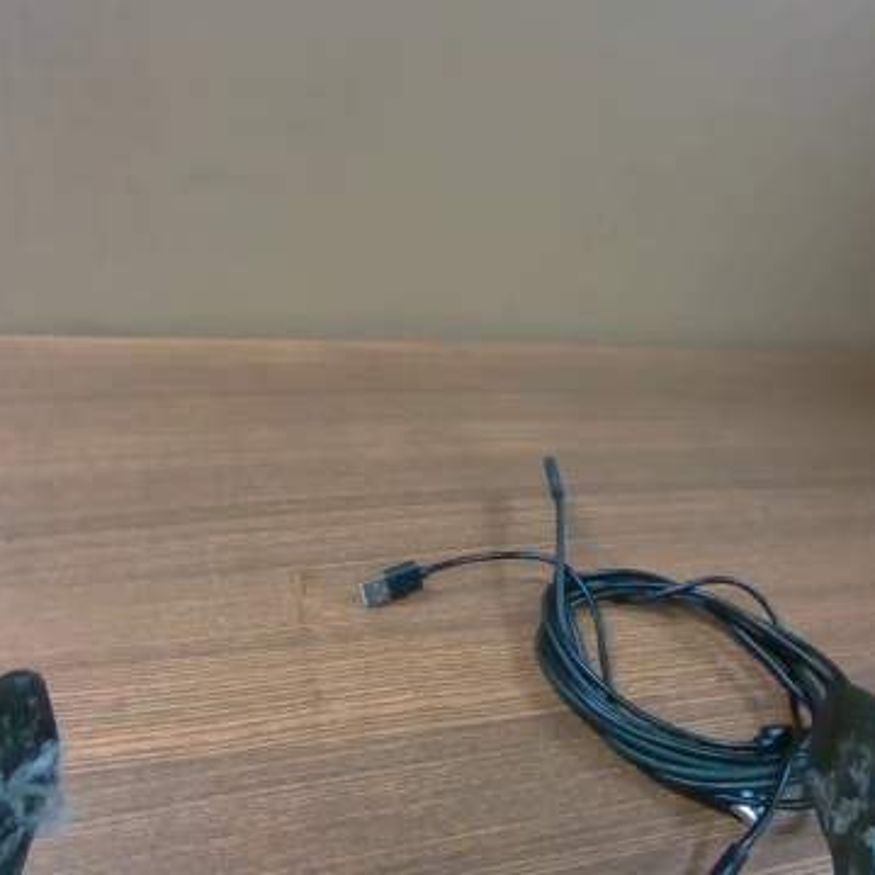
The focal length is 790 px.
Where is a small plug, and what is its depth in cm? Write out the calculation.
Pixel: (397, 582)
Endpoints: (363, 599), (422, 569)
Apparent size = √((422 - 363)² + (599 - 569)²) = 66 px
Physical size ≈ 3.1 cm
Distance = focal length × physical size / apparent size = 790 × 3.1 / 66 = 37.1 cm
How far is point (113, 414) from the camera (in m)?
0.485
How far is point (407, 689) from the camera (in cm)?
32.8
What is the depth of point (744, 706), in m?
0.345
